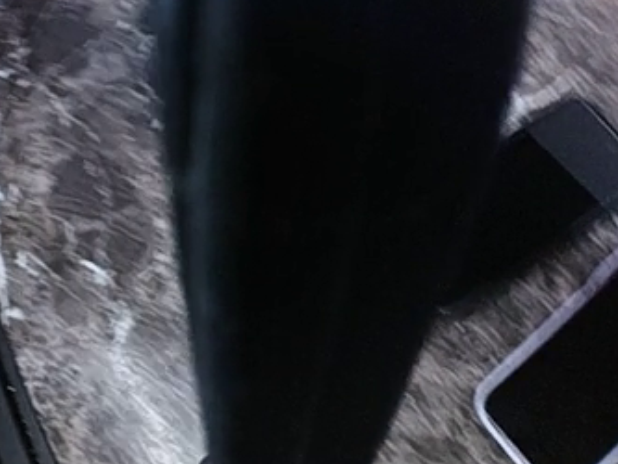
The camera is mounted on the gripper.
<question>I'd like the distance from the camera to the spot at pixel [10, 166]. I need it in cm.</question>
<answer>I'd estimate 47.4 cm.</answer>
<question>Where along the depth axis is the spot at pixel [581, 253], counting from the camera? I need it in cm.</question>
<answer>Looks like 33.4 cm.</answer>
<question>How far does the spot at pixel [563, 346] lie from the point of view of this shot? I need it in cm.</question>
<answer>It's roughly 30.8 cm from the lens.</answer>
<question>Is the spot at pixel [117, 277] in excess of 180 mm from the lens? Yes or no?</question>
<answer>Yes</answer>
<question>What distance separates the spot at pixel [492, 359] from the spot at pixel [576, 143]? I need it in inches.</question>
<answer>About 5.3 in.</answer>
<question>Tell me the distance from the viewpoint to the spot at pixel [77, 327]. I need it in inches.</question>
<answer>Estimated at 15.6 in.</answer>
